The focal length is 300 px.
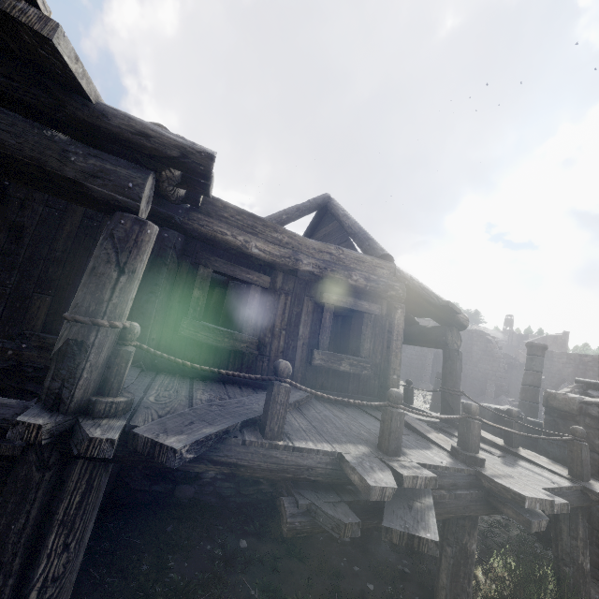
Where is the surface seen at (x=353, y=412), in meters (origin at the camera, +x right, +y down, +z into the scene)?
(0.96, 2.01, 5.35)

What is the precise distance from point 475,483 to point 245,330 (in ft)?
13.0

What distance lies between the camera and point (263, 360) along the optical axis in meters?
5.36

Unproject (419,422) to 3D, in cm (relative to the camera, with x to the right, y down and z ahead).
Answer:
(222, 227, 553)

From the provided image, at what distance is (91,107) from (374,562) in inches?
263

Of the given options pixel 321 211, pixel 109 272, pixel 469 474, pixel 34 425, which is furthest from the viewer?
pixel 321 211

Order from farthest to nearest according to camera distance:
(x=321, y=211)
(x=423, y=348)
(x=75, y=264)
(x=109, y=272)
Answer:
(x=423, y=348) > (x=321, y=211) > (x=75, y=264) > (x=109, y=272)

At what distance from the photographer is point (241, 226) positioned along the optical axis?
214 inches

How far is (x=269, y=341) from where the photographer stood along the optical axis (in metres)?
5.45

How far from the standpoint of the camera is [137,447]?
2.36 meters

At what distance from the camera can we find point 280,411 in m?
3.09

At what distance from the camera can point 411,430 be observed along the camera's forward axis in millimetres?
5133

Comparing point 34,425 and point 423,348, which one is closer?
point 34,425

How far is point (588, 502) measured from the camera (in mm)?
4566

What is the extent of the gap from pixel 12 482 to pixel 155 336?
2594mm

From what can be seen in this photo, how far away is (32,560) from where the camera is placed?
2236 millimetres

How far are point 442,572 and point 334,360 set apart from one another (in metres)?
3.24

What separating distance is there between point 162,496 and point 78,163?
466 centimetres

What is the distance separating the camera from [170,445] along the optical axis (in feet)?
7.50

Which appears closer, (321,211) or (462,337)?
(321,211)

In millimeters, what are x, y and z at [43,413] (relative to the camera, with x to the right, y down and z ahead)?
(-1943, 863, 2273)

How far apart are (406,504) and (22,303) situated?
5.49m

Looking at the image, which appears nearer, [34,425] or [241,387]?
[34,425]
